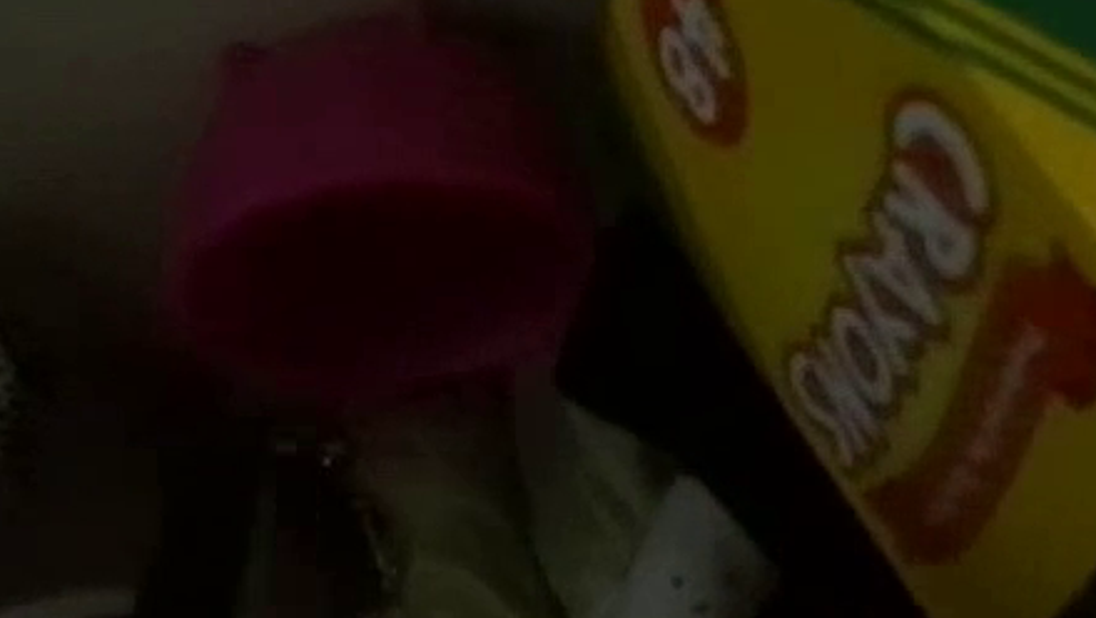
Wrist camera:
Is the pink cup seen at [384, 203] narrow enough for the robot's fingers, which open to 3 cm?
Nope
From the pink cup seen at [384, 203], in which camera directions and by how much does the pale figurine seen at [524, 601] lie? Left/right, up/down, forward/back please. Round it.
Right 2 cm, then down 6 cm, then forward 5 cm
